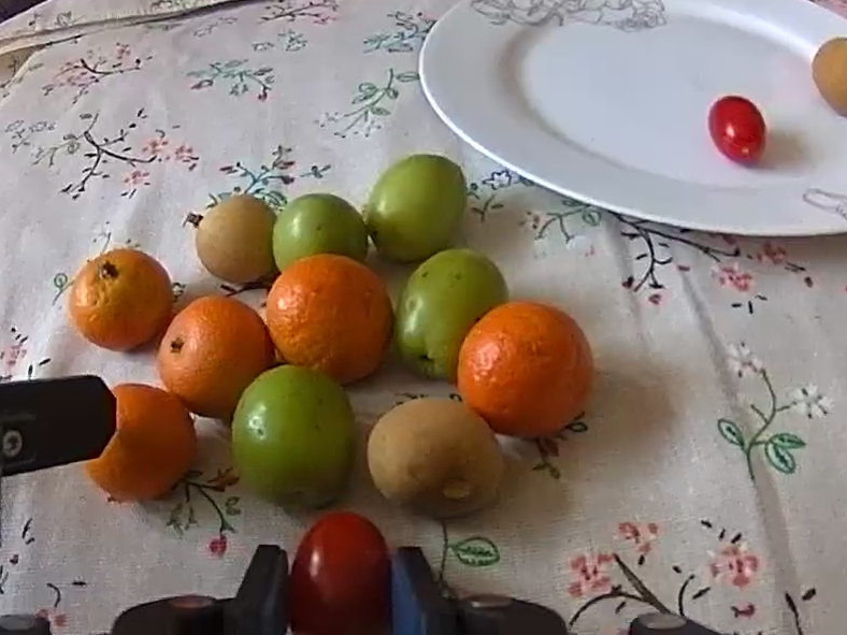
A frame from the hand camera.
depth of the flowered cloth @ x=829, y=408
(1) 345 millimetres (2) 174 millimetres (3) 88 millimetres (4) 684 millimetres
(2)
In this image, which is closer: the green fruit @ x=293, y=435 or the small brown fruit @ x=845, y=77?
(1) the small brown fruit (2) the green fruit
(2)
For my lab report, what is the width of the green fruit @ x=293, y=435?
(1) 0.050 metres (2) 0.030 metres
(2)
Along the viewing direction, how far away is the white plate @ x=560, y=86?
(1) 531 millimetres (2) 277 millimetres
(2)
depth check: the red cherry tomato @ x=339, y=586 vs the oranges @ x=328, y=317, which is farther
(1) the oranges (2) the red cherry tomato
(1)
